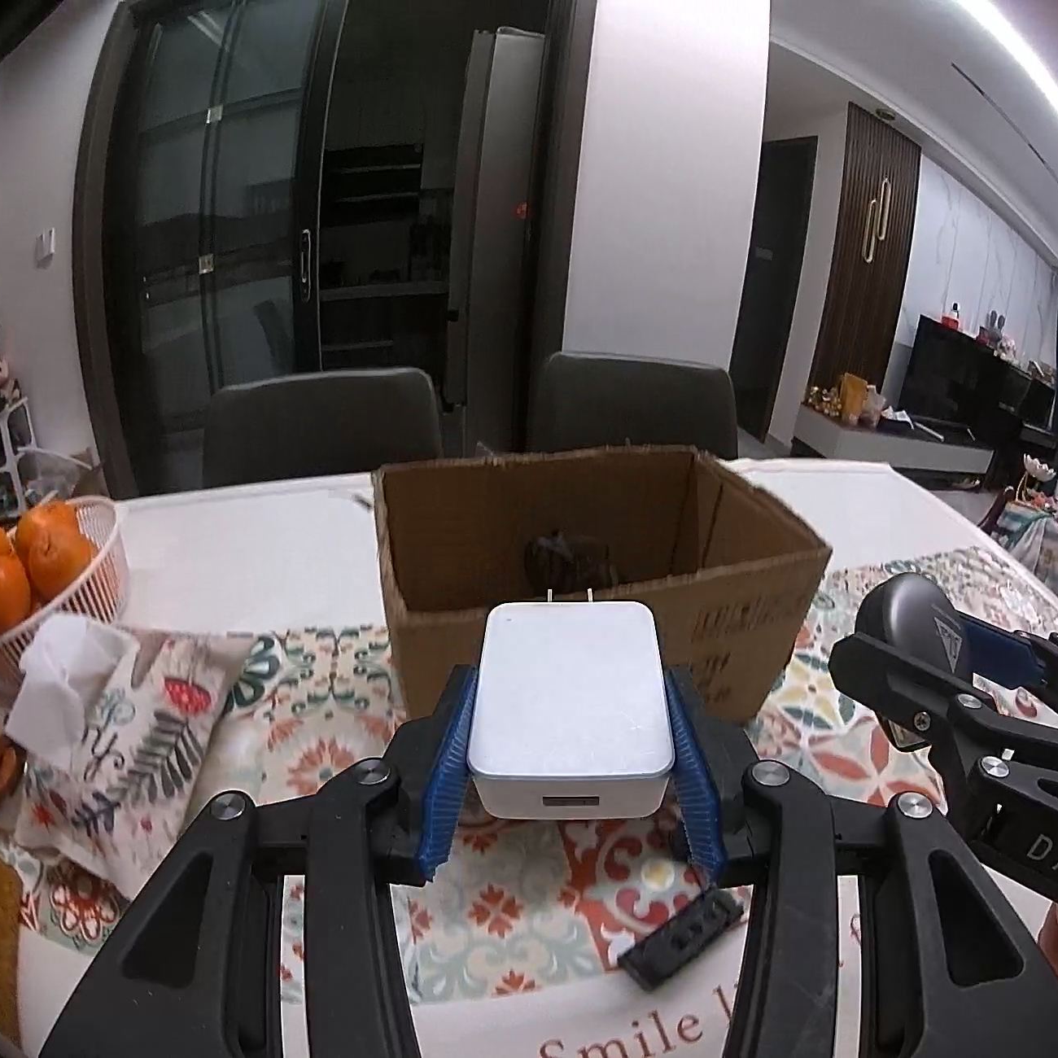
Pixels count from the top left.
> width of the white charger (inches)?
Around 1.7 inches across.
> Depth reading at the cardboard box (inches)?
The camera is 12.5 inches from the cardboard box.
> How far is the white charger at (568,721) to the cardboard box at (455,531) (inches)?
Around 9.2 inches, point to point.
